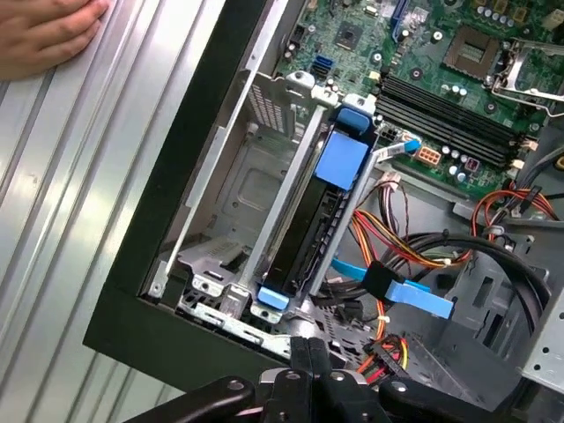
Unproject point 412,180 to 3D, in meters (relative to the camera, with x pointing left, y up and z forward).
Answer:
(-0.125, 0.034, 0.332)

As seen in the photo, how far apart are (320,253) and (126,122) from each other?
261 millimetres

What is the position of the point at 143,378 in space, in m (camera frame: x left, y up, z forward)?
(0.144, -0.168, 0.358)

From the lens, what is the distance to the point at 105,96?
0.349 m

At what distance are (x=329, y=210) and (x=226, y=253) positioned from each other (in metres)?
0.103

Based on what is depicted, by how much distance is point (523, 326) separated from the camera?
0.754 ft

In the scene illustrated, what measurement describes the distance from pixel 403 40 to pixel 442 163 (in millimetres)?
119

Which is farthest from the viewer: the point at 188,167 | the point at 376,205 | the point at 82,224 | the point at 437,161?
the point at 82,224

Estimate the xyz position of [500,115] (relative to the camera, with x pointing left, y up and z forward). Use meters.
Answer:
(-0.202, 0.093, 0.318)

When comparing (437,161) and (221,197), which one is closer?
(437,161)

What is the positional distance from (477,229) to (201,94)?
28.0 cm

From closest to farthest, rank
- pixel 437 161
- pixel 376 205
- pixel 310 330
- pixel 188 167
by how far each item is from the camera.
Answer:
pixel 188 167 < pixel 310 330 < pixel 437 161 < pixel 376 205

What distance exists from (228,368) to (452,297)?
7.83 inches

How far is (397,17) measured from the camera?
1.028 feet

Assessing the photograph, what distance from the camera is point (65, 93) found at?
1.146 feet

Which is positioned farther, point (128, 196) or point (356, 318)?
point (128, 196)

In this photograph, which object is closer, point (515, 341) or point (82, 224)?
point (515, 341)

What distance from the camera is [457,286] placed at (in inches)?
11.05

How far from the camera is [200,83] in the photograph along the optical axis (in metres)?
0.170

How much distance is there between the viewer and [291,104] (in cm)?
22.1

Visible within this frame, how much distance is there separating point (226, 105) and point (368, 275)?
0.350 ft

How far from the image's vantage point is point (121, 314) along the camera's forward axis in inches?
6.94

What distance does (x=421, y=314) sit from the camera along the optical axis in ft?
1.115
